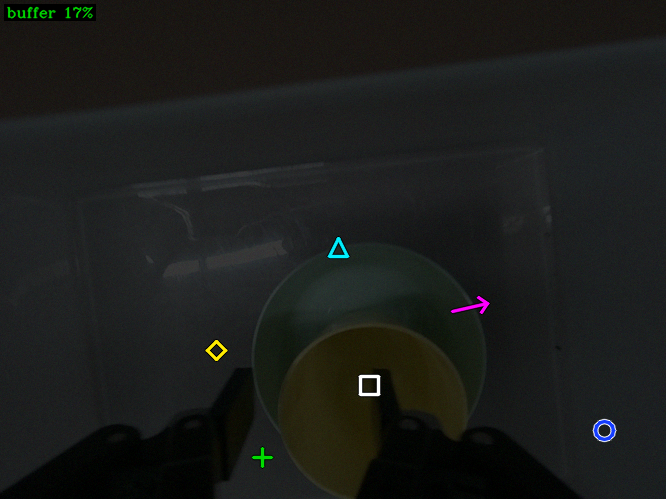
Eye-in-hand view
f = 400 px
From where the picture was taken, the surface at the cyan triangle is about 235 mm away.
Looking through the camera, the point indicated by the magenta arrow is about 250 mm away.
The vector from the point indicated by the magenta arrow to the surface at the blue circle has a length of 97 mm.
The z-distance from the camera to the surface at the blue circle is 232 mm.
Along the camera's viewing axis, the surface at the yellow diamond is 254 mm out.
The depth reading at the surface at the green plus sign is 256 mm.
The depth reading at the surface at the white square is 234 mm.
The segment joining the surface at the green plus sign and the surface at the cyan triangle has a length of 144 mm.
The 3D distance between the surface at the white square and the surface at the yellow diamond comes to 98 mm.
